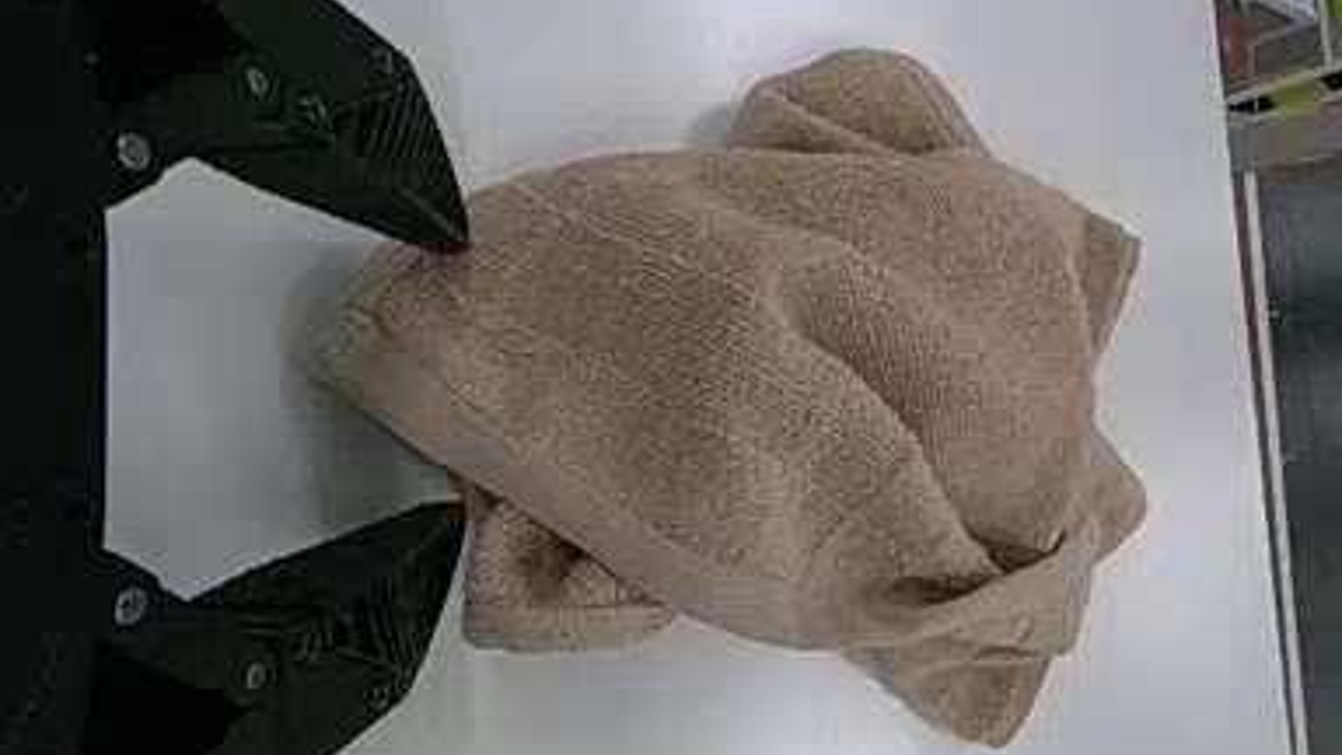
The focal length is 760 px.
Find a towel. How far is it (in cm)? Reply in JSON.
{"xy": [739, 372], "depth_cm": 16.7}
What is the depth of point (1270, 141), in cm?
211.0
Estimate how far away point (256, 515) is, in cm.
17.7
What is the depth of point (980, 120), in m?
0.36
